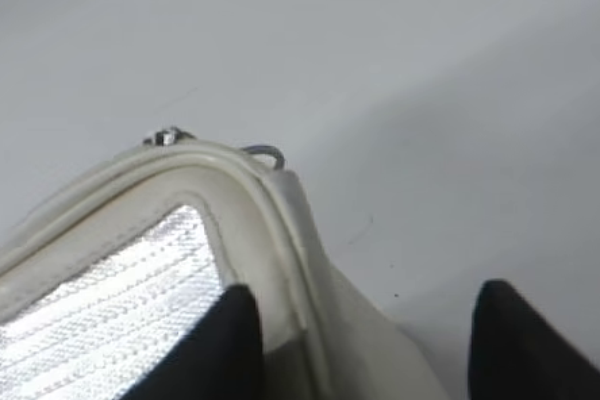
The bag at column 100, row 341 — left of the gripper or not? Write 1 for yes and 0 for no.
1
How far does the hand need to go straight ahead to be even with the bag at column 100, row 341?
2.1 cm
